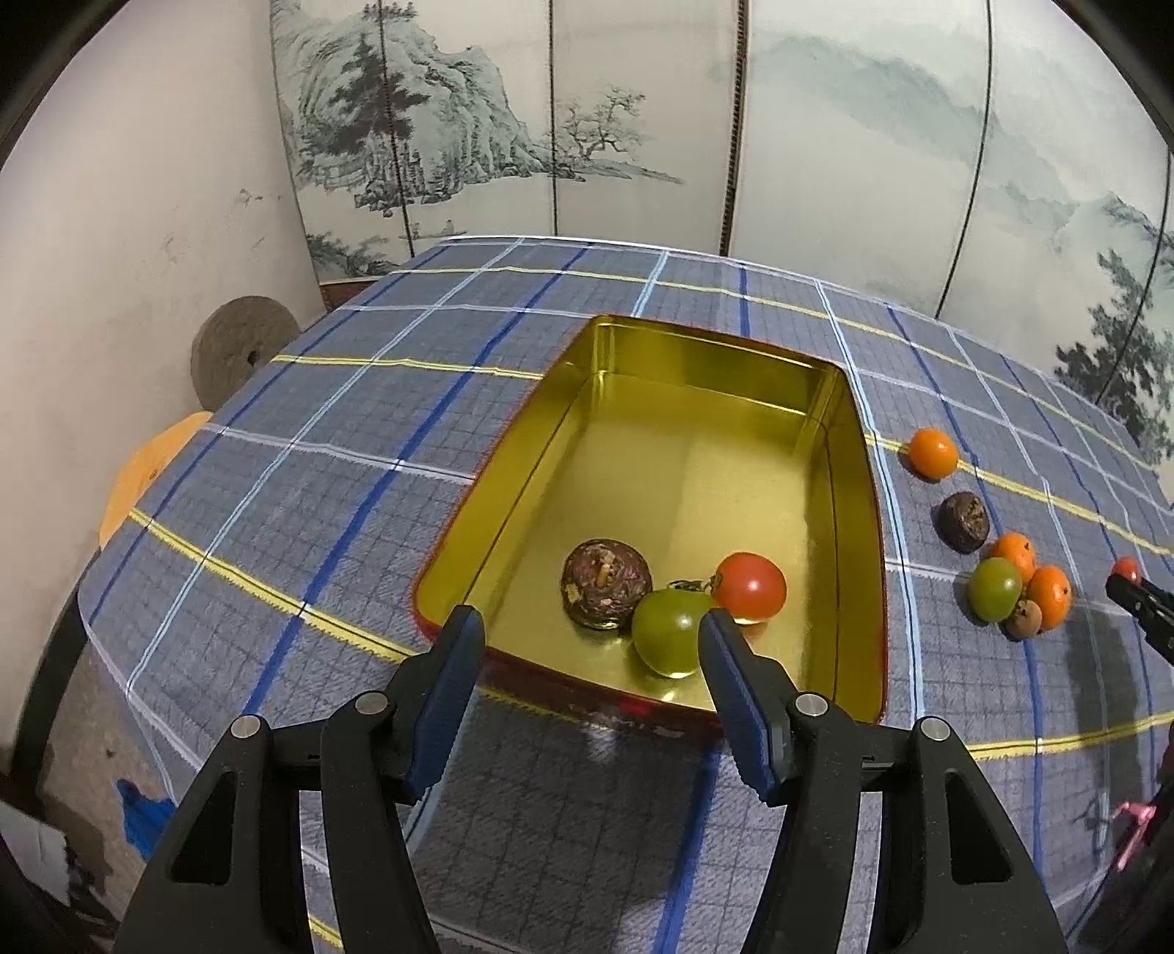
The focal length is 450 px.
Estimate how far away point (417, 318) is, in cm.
40.2
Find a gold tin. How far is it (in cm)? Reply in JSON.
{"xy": [870, 514], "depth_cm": 17.8}
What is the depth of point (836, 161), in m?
0.568
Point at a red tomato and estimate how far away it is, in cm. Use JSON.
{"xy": [750, 588], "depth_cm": 17.6}
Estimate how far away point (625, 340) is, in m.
0.295
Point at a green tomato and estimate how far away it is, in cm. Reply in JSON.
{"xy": [672, 633], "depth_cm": 16.1}
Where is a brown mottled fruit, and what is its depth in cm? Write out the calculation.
Position in the image: (606, 593)
Edges: (595, 630), (616, 540)
Size in pixels = sqrt((616 - 595)^2 + (630 - 540)^2) = 92 px
True size ≈ 3.9 cm
Distance from the camera = focal length * true size / size in pixels = 450 * 3.9 / 92 = 19.1 cm
